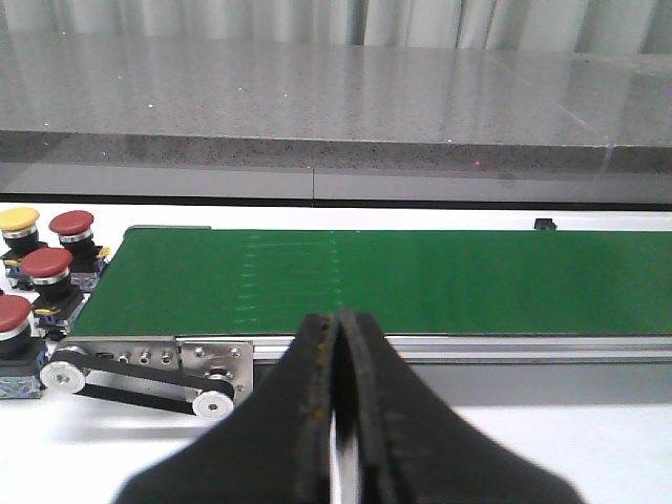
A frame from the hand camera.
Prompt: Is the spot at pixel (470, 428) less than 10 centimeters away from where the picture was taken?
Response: yep

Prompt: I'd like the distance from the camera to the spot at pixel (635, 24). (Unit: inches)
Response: It's 48.1 inches away.

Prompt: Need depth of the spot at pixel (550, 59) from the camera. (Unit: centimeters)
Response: About 114.6 centimeters from the camera.

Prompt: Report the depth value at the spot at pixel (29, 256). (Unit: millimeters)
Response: Its depth is about 426 millimeters.

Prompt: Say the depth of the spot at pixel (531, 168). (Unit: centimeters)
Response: Somewhere near 65.7 centimeters.

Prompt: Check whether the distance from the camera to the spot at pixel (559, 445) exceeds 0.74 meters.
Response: nope

